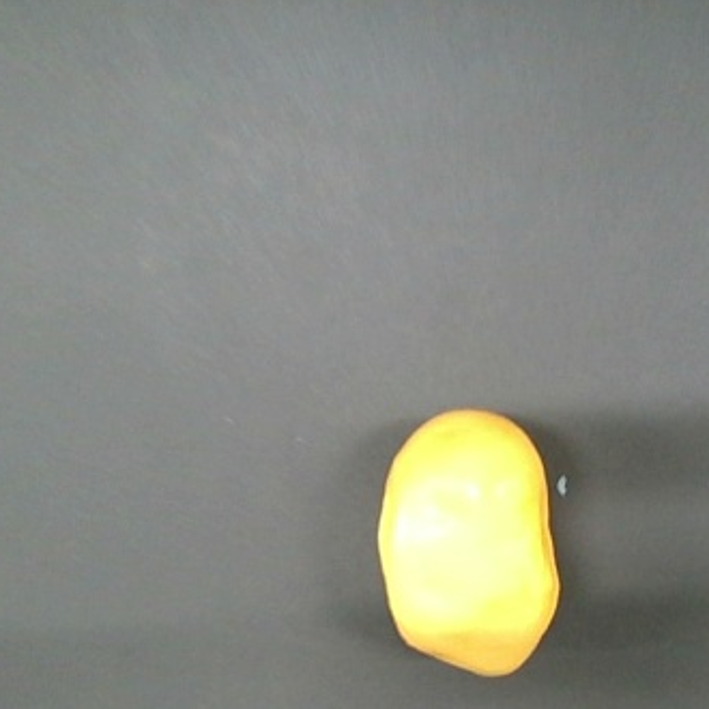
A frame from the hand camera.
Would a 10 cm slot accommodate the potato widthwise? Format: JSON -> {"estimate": true}
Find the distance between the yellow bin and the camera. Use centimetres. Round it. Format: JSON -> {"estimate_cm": null}
